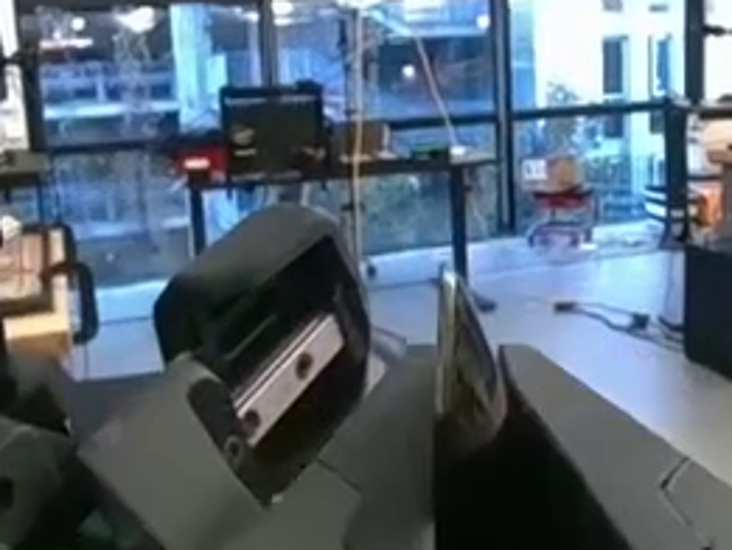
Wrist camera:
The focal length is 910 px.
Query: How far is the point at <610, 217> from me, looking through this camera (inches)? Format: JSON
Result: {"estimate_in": 209.9}
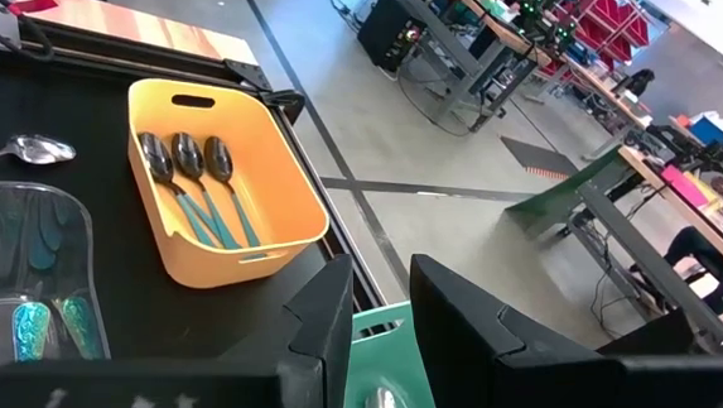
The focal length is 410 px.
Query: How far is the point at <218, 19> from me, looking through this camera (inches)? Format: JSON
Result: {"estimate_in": 99.4}
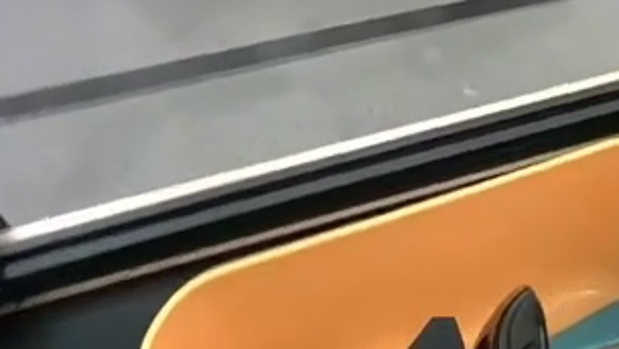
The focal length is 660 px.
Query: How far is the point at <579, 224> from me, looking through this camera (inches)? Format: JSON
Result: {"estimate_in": 9.5}
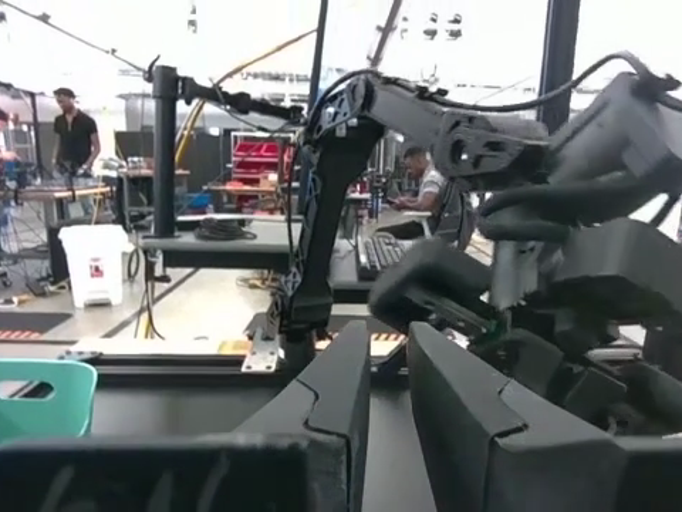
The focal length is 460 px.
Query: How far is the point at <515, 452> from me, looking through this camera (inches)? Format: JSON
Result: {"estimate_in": 2.1}
